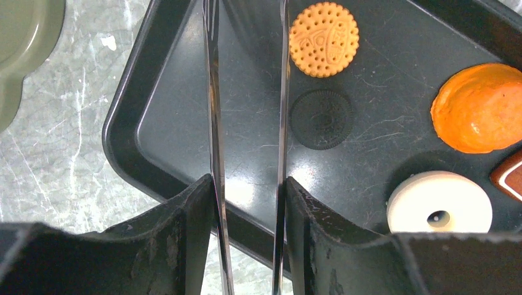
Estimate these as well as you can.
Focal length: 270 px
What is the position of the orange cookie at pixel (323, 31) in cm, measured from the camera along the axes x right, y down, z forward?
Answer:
4.3, -8.0, 17.8
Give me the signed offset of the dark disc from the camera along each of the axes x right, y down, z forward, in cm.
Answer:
4.5, -2.6, 19.3
